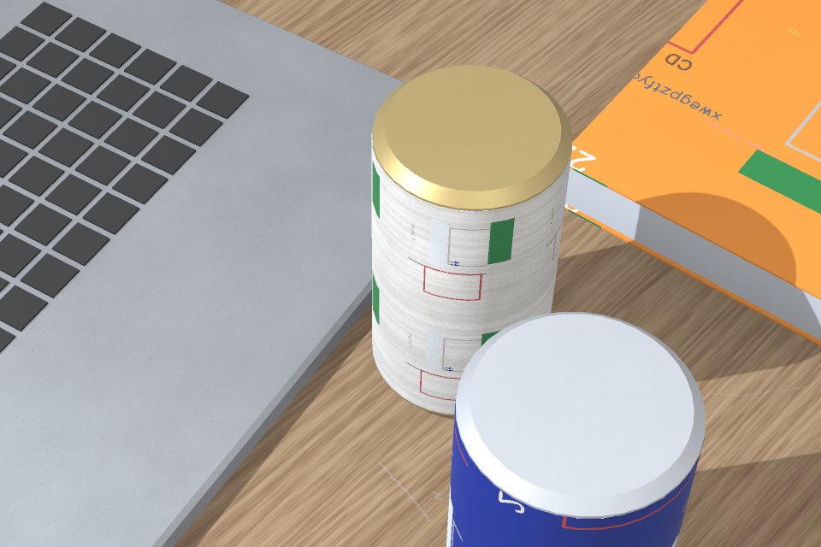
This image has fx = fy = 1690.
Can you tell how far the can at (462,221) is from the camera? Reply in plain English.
Close to 53.9 centimeters.
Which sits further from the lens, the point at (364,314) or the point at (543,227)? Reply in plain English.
The point at (364,314) is more distant.
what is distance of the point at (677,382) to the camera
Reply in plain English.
The camera is 50.2 centimeters from the point at (677,382).
